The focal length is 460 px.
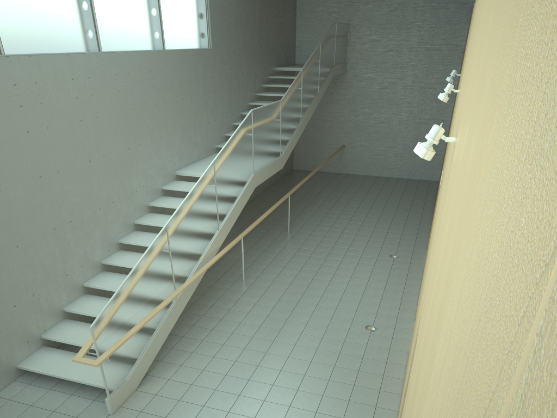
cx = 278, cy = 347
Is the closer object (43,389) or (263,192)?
(43,389)

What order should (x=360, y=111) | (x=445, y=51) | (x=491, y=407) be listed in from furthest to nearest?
1. (x=360, y=111)
2. (x=445, y=51)
3. (x=491, y=407)

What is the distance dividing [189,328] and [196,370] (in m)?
1.10

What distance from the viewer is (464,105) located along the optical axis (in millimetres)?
2204

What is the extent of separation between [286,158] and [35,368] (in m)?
6.56

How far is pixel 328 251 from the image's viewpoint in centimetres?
947

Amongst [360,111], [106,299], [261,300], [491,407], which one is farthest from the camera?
[360,111]

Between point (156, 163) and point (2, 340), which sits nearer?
point (2, 340)

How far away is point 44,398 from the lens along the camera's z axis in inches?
220

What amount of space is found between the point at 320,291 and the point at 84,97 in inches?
175

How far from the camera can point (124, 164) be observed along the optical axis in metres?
7.15

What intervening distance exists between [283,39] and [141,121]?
7.35 m

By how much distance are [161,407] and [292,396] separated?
1.57 metres

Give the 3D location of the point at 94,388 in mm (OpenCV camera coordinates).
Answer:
(-2282, 508, 5745)

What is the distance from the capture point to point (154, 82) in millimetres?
7507

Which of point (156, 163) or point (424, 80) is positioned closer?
point (156, 163)

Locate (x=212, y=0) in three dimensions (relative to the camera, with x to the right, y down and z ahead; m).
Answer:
(-1.25, -6.56, 8.73)

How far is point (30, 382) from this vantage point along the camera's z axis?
19.2ft

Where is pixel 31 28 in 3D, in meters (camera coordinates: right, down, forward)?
(-2.80, -3.62, 5.25)

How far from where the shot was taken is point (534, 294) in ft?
0.78

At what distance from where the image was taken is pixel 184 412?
539 centimetres

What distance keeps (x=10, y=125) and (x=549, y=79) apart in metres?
6.25

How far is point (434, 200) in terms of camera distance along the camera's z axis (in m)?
12.5
